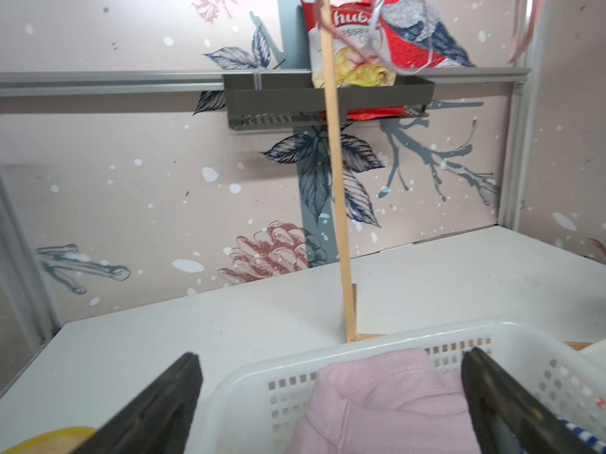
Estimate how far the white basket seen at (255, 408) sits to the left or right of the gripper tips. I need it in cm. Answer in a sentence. For the fingers to line up with the white basket seen at (255, 408), the hand should shift 6.6 centimetres left.
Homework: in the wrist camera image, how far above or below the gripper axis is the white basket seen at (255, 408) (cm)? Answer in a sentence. To bring the jaws onto the white basket seen at (255, 408) vertically in the wrist view, the gripper should travel 17.6 centimetres down.
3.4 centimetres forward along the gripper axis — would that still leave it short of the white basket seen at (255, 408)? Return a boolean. True
